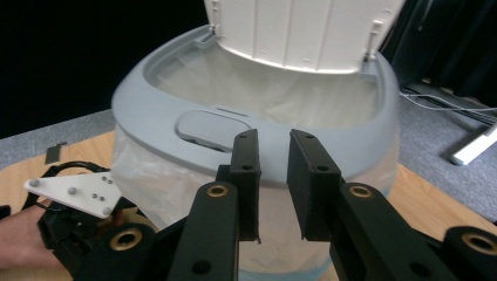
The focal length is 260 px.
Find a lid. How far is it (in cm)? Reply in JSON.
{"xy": [303, 35], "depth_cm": 23.0}
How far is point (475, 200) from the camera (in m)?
1.142
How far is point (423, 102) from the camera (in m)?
1.745
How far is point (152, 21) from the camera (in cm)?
115.3
